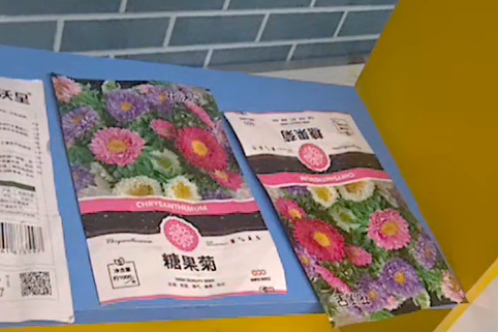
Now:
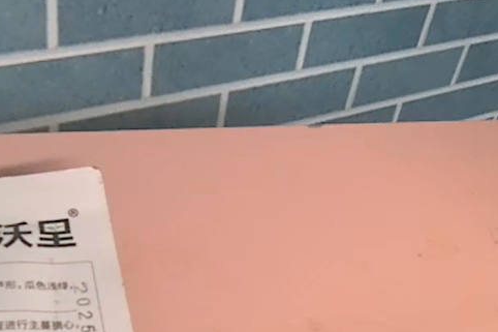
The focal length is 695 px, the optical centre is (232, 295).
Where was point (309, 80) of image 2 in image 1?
out of view
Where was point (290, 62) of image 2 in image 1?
out of view
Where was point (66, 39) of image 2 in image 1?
out of view
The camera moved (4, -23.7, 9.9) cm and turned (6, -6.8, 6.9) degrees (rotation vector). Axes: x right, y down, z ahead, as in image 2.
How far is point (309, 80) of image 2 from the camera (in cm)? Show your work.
In image 1: out of view, so can't triangulate
Depth ~ 51.7 cm
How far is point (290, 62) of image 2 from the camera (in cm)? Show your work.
In image 1: out of view, so can't triangulate
Depth ~ 49.6 cm
